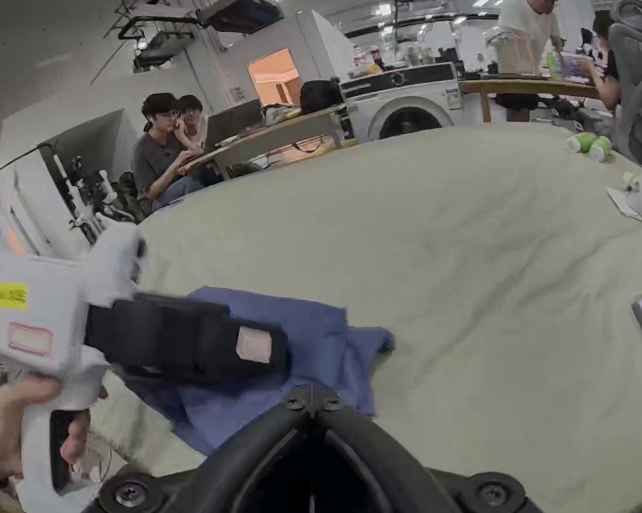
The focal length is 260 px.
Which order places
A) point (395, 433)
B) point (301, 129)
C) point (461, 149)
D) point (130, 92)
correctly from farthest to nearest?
point (130, 92), point (301, 129), point (461, 149), point (395, 433)

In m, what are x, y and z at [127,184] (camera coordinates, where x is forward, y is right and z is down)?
(3.906, -3.580, -1.411)

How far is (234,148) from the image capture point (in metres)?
1.260

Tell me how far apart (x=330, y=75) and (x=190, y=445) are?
21.219ft

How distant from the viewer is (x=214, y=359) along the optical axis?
0.133 meters

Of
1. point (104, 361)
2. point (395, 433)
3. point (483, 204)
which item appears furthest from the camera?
point (483, 204)

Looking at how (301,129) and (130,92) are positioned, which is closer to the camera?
(301,129)

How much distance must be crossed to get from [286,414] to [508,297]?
22.5 cm

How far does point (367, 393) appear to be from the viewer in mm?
172

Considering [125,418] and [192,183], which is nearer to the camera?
[125,418]

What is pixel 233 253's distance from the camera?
0.450m

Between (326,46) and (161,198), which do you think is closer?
(161,198)

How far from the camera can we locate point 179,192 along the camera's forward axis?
1403mm

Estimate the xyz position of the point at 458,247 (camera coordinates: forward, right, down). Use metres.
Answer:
(0.284, 0.163, -0.013)

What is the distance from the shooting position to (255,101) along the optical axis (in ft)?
4.982

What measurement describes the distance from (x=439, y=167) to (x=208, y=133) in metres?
1.194

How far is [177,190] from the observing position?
55.09 inches

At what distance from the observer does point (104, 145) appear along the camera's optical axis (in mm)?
3900

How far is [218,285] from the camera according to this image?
0.377m

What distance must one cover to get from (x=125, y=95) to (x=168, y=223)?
508.5 centimetres

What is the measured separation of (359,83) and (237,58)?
584.2 centimetres

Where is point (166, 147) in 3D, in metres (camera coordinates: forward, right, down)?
(1.402, -0.980, -0.717)

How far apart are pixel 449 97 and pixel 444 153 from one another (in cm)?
75.0
